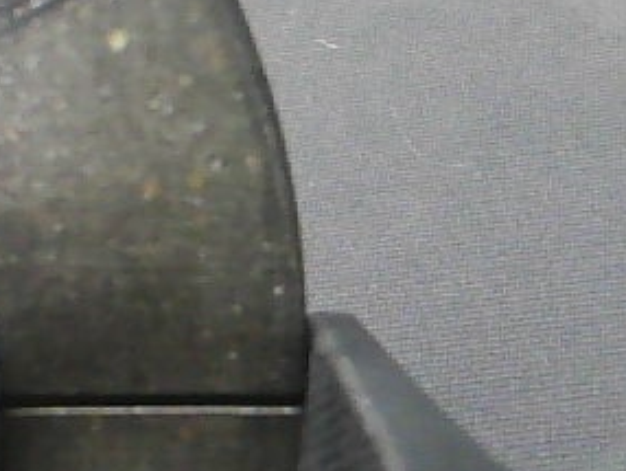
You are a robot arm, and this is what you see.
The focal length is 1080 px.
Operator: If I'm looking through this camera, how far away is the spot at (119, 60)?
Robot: 109 millimetres
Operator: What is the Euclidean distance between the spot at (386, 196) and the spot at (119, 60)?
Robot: 334 millimetres
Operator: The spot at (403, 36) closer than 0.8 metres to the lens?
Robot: Yes
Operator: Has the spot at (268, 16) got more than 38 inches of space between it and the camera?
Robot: No
